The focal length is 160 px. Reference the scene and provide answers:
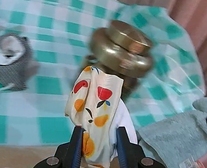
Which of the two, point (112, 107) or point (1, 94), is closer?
point (112, 107)

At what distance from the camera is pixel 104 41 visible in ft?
0.853

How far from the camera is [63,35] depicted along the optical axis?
53.9 centimetres

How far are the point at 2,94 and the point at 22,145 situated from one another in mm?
111

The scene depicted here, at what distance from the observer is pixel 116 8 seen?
2.299ft

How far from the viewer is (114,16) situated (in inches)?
27.57

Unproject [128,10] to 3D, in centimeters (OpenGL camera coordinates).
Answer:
(11.1, 32.0, -63.5)

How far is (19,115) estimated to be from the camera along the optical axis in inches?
9.66

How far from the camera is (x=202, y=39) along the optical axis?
78.6 cm

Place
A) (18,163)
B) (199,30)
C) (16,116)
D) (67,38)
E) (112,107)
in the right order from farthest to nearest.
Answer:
(199,30), (67,38), (16,116), (18,163), (112,107)

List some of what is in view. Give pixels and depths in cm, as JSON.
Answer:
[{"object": "tabletop", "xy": [55, 31], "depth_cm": 53.9}, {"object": "checked pouch", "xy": [12, 63], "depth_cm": 26.9}]

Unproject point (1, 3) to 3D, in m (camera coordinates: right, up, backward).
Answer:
(-0.373, 0.303, -0.448)

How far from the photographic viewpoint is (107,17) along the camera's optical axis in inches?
26.93

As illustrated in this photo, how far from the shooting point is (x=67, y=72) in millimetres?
389

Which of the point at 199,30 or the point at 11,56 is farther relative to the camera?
the point at 199,30

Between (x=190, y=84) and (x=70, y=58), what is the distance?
44.1 cm

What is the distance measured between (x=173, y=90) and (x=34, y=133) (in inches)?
17.48

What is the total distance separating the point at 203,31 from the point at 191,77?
420mm
